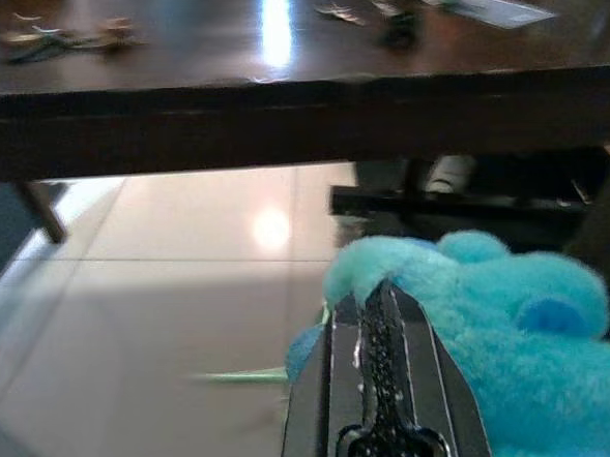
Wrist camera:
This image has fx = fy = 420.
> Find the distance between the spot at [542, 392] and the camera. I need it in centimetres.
9.2 centimeters
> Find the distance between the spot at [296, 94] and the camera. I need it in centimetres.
29.2 centimeters
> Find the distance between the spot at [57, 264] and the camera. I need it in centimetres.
114.7 centimeters
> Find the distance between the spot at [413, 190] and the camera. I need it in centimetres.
115.8 centimeters
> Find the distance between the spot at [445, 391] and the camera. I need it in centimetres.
7.4 centimeters
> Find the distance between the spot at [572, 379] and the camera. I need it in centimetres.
9.3 centimeters
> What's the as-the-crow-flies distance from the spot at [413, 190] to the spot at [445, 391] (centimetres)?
112.6 centimeters
